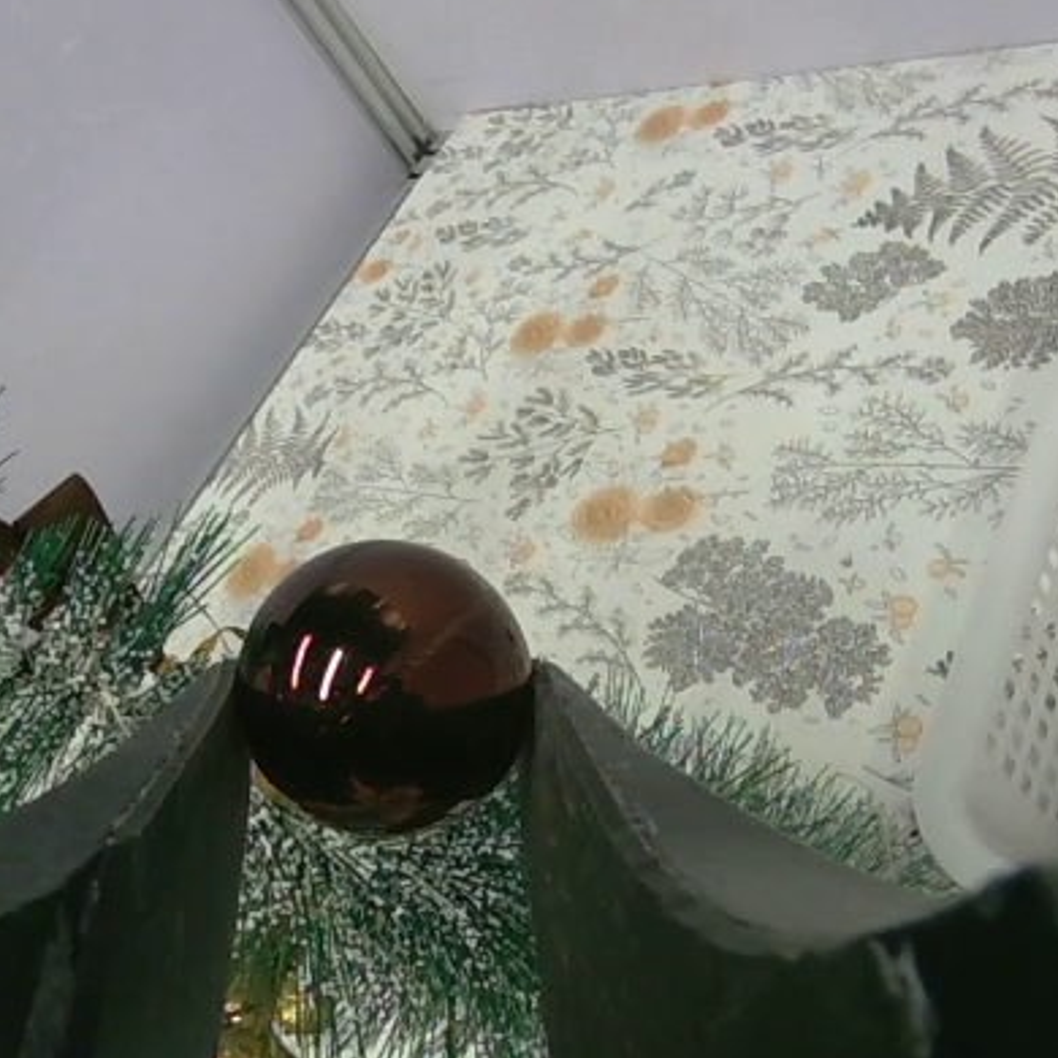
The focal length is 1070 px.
**Question:** How wide should I open the fingers to get around the brown ball located at 383,676, in mm?
**Answer:** 36

